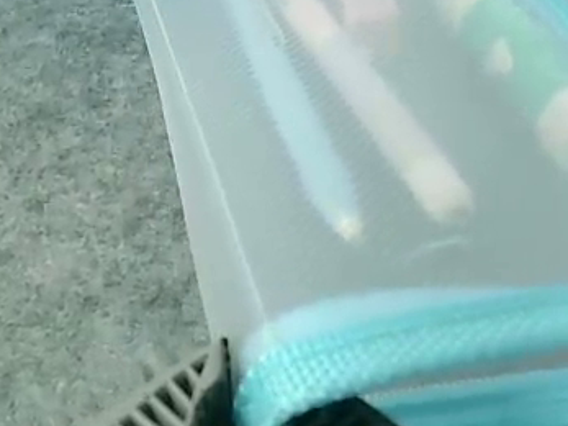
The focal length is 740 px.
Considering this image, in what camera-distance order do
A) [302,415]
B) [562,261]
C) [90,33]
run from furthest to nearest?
[90,33] → [562,261] → [302,415]

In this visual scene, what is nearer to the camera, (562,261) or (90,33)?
(562,261)

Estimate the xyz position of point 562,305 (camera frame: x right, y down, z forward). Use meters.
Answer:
(0.049, 0.016, 0.127)

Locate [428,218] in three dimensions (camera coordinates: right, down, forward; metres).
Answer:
(0.039, 0.002, 0.198)

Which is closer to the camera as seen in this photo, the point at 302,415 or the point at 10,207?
the point at 302,415

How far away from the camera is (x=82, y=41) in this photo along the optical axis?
0.863 feet

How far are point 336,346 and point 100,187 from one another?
13.8 centimetres

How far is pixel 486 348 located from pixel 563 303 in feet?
0.065

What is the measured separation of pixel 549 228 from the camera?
200 millimetres

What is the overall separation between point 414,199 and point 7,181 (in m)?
0.125

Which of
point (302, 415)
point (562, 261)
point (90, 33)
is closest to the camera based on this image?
point (302, 415)

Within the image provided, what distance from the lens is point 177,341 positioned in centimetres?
20.5

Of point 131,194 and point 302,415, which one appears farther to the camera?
point 131,194

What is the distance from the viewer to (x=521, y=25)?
0.245 meters

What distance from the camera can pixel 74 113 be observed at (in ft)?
0.809

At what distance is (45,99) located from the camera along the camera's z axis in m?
0.250

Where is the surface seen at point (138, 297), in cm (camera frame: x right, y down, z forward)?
(-4.2, 2.4, 21.2)

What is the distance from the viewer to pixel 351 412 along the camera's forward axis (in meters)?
0.110

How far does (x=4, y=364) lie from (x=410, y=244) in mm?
115

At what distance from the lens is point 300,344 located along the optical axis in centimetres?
11.3

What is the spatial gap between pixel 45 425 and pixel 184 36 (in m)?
0.124

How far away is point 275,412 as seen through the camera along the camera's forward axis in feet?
0.357

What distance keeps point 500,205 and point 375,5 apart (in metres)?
0.089
